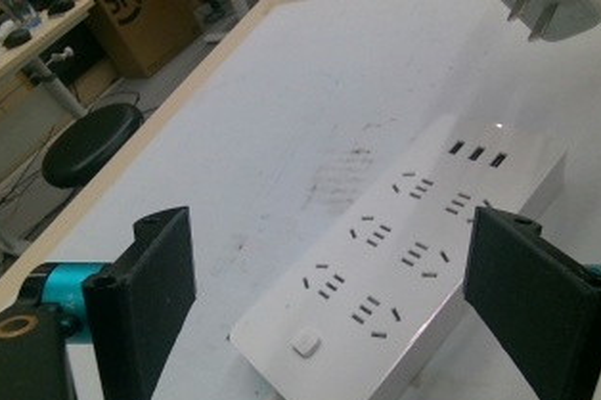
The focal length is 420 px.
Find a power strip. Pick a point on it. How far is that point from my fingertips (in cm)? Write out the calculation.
Where the fingertips would meet: pixel (330, 237), depth ≈ 11.2 cm
Power strip: pixel (339, 335), depth ≈ 21.1 cm
Ahead = object depth - fingertip depth = 21.1 - 11.2 = 9.9 cm
Right of the fingertips ≈ 1.4 cm
Down from the fingertips ≈ 5.2 cm
Straight-line distance = sqrt(ahead^2 + right^2 + down^2) = sqrt(9.9^2 + 1.4^2 + 5.2^2) = 11.3 cm
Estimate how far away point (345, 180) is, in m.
0.326
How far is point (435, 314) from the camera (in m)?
0.202
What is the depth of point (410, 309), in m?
0.208
